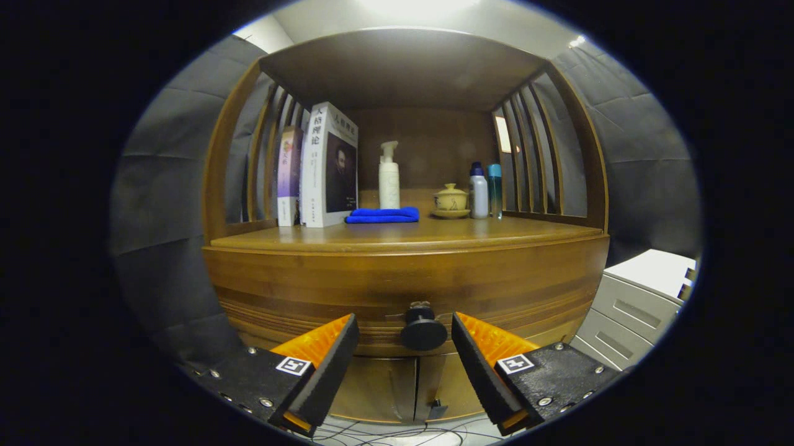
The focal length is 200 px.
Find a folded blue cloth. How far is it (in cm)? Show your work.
Location: (383, 215)
Opposite edges: (346, 216), (418, 214)
Span in the image = √((418 - 346)² + (216 - 214)²) = 72 px
Physical span ≈ 13.6 cm
Depth = focal length × physical span / span in the image = 200 × 13.6 / 72 = 37.8 cm
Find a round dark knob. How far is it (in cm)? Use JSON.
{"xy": [423, 332], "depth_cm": 14.4}
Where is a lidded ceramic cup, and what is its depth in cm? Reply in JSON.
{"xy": [451, 200], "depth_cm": 39.9}
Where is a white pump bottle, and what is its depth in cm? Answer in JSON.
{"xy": [389, 178], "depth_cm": 41.4}
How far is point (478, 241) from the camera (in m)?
0.18
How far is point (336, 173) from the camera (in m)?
0.36
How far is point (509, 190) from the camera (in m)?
0.47
